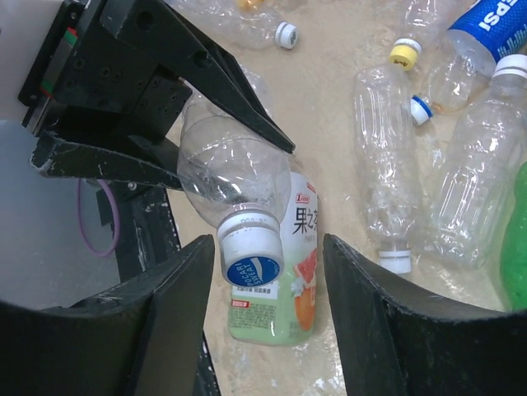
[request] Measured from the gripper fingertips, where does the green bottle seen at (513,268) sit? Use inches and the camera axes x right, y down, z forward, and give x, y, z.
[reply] 8.3, 1.5, 4.9
